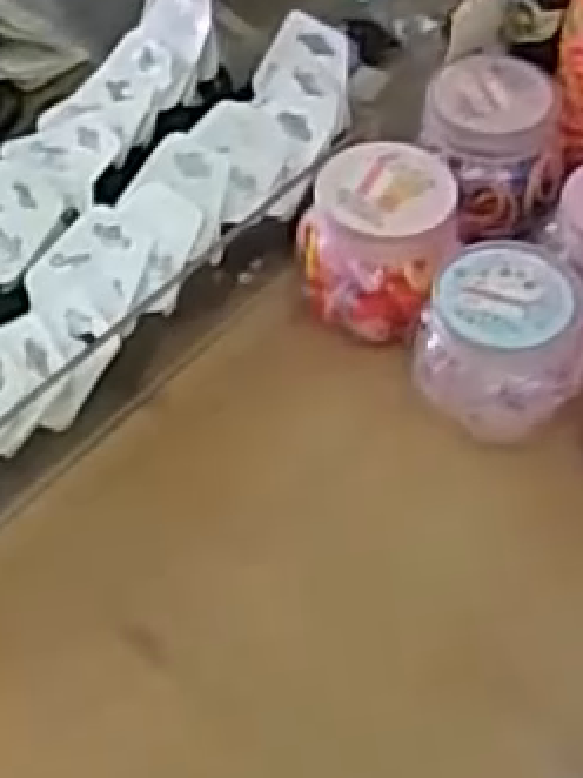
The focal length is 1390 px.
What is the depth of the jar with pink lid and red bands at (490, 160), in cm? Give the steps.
Opposite edges: (490, 53), (490, 239)
True size: about 7.6 cm
Size in pixels = 239 - 53 = 186 px
Distance = focal length * true size / size in pixels = 1390 * 7.6 / 186 = 56.8 cm
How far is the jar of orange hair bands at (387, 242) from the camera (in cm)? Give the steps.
Opposite edges: (378, 140), (377, 342)
True size: about 7.8 cm
Size in pixels = sqrt((378 - 377)^2 + (342 - 140)^2) = 202 px
Distance = focal length * true size / size in pixels = 1390 * 7.8 / 202 = 53.7 cm
